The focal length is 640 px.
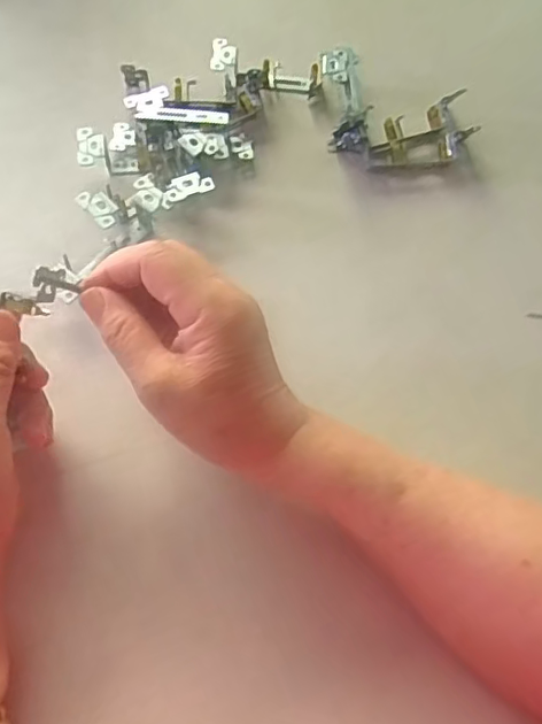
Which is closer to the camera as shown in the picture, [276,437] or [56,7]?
[276,437]

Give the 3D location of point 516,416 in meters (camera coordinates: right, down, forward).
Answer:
(0.163, 0.036, 0.428)

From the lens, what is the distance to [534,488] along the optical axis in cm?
40.7

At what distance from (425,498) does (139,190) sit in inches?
11.06

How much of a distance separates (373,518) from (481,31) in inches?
17.44

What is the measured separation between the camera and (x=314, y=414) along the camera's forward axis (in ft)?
1.112

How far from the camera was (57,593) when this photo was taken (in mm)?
356

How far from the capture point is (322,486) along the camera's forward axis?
325 mm

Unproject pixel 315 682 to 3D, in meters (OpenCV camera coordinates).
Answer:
(0.024, 0.174, 0.350)

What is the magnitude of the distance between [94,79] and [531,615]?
484mm

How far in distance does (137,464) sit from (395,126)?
1.058 ft

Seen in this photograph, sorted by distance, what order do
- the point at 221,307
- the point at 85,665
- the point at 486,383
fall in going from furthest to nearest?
the point at 486,383 > the point at 85,665 > the point at 221,307

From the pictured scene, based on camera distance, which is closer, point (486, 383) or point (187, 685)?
point (187, 685)

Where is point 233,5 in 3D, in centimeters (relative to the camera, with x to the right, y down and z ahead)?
(-3.3, -31.1, 56.5)

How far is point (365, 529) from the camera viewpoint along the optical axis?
1.082ft

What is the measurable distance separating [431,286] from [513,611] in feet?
0.735

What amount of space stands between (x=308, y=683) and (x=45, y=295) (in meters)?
0.254

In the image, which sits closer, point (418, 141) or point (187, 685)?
point (187, 685)

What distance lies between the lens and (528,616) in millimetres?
308

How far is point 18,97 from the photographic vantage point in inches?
19.92

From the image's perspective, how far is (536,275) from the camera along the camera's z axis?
0.471 meters

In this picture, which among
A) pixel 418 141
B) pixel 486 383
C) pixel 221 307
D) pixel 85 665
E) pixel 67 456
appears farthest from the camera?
pixel 418 141

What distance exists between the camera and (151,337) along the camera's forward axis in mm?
325
